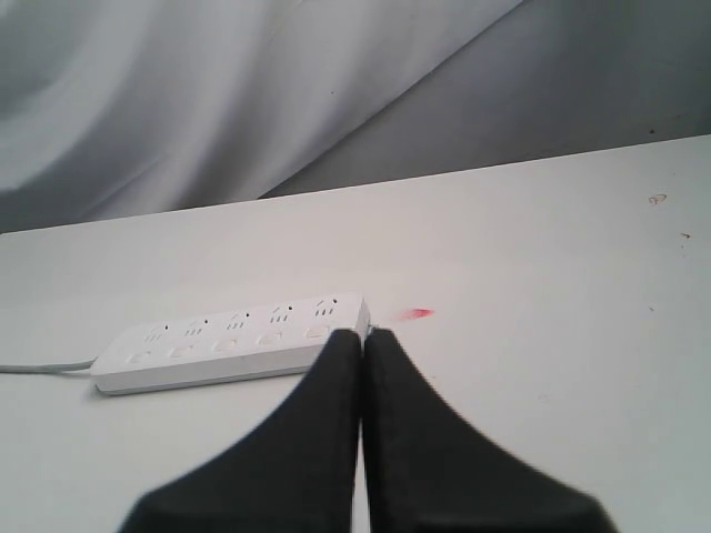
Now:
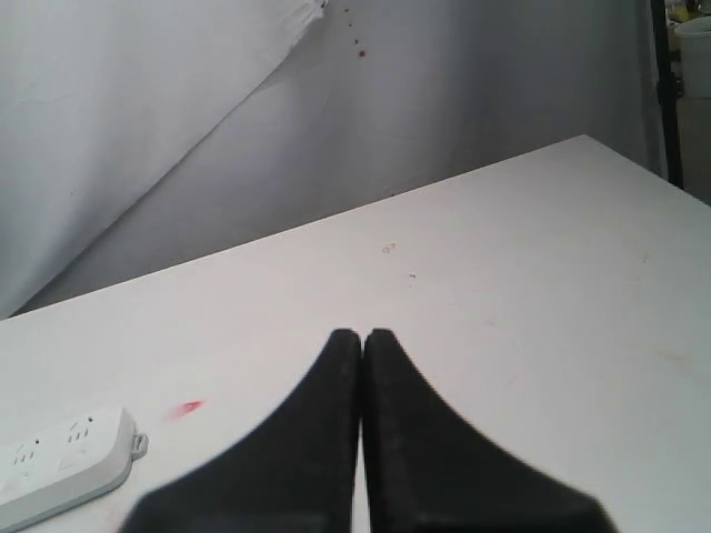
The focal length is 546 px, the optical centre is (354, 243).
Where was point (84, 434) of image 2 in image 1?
[329, 312]
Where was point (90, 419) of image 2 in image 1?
[335, 300]
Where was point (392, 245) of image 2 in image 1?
[663, 197]
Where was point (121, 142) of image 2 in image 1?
[383, 46]
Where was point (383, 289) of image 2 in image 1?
[645, 244]
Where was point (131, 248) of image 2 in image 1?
[372, 151]
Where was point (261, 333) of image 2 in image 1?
[496, 261]
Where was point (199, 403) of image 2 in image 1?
[428, 311]
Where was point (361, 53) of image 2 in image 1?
out of view
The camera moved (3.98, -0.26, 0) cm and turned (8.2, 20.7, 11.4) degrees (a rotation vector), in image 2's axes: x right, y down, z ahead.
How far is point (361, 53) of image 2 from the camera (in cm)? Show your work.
Same point in image 1: out of view, so can't triangulate
Depth by eye ≈ 79.9 cm
